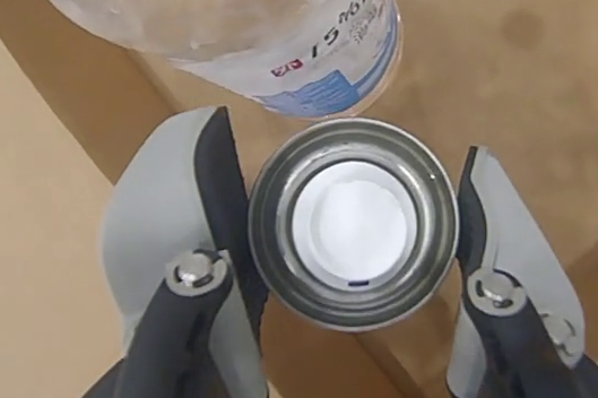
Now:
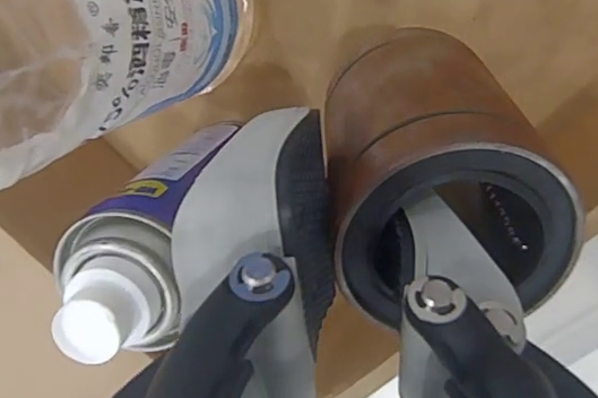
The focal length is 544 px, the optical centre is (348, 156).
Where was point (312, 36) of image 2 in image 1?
[452, 79]
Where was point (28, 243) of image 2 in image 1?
hidden
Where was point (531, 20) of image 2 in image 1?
out of view
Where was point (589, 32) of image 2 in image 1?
out of view
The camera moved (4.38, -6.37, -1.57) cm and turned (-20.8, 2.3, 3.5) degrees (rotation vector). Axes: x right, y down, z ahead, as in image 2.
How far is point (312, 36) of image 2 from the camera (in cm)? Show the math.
Match in image 1: (452, 79)
Lens distortion: small
With the camera's turn undone = (452, 79) rotated by (20.8, -2.3, -3.5) degrees = (429, -149)
Shift in y = -149 - 36 = -185 px
Pixels from centre = -149 - 156 = -305 px
Depth = (focal length * move down - pixels from centre * move ahead) / shift = (544 * (-6.37) - (-305) * (-1.57)) / (-185) = (-3465.28 - 478.85) / (-185) = -3944.13 / (-185) = 21.3 cm
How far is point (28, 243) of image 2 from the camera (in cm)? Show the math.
Match in image 1: hidden, so can't triangulate
Estimated depth: about 18.3 cm
